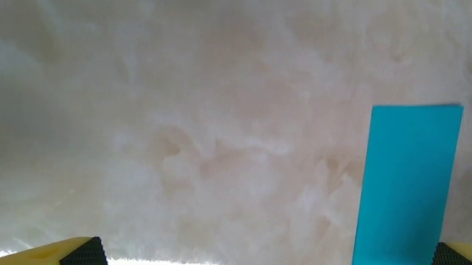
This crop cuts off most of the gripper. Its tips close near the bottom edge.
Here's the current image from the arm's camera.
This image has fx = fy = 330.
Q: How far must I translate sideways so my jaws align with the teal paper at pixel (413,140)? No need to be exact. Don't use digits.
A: Right by ten centimetres
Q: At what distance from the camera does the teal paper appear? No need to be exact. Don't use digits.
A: Twenty-three centimetres
